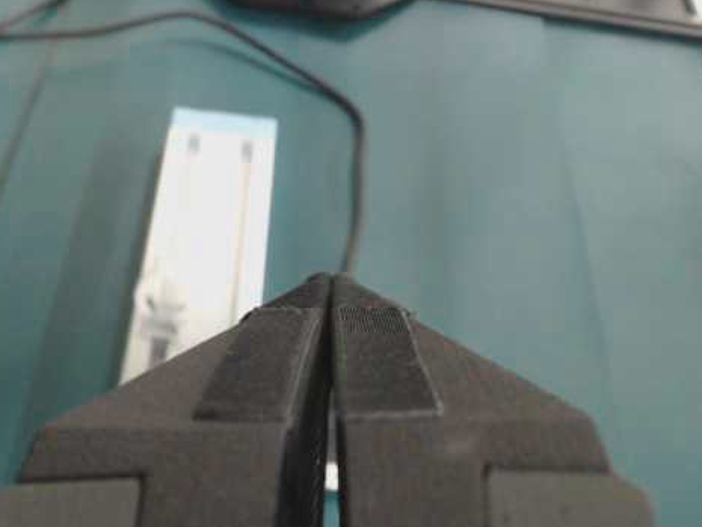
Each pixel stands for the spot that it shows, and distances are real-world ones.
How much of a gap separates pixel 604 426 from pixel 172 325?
0.729 ft

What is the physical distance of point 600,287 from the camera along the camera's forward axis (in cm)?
55.5

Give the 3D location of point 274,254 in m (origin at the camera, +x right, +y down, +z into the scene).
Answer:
(-0.042, -0.005, 0.528)

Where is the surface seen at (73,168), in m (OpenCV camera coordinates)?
(-0.158, -0.054, 0.548)

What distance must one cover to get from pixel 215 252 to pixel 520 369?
6.71 inches

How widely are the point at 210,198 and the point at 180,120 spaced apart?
2.52 inches

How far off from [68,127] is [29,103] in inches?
1.25

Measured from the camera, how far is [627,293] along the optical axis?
21.87 inches

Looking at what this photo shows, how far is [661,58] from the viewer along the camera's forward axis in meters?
0.734

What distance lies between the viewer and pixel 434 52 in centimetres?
68.3

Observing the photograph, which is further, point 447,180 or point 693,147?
point 693,147

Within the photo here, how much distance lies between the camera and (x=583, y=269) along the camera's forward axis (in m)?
0.562

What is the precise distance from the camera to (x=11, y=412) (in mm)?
437

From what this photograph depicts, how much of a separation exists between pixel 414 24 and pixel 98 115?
0.813 ft

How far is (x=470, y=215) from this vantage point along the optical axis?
576 millimetres

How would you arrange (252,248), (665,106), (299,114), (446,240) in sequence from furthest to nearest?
(665,106)
(299,114)
(446,240)
(252,248)

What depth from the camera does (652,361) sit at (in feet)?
1.718

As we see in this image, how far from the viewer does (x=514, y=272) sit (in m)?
0.551

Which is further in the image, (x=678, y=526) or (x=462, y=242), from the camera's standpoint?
(x=462, y=242)

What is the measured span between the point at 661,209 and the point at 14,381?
401mm

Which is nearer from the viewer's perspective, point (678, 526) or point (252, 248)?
point (678, 526)

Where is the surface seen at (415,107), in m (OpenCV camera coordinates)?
(0.043, -0.103, 0.637)

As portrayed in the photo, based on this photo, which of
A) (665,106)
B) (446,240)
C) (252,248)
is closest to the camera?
(252,248)
